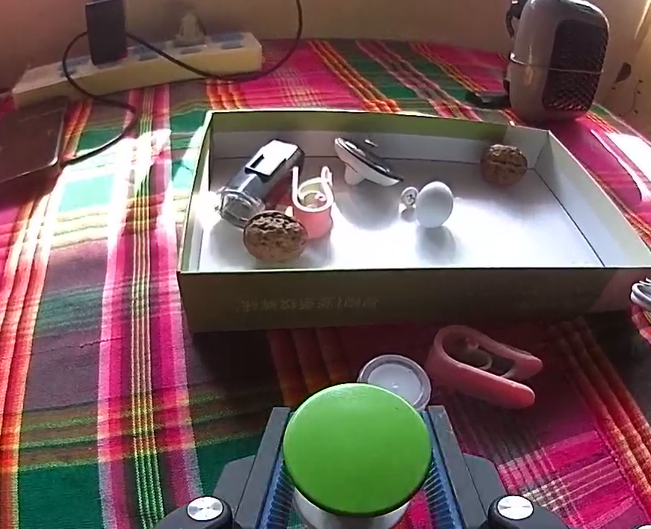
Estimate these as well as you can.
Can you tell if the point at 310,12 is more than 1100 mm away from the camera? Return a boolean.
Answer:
false
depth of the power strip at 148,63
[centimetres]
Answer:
The power strip at 148,63 sits about 39.2 cm away.
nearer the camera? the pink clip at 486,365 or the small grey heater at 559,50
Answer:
The nearer one is the pink clip.
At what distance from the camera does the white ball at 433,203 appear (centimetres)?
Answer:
I'd estimate 24.7 cm.
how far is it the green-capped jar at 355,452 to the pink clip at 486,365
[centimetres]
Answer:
Just about 10.4 cm.
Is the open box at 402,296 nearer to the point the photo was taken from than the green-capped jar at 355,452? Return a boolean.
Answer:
false
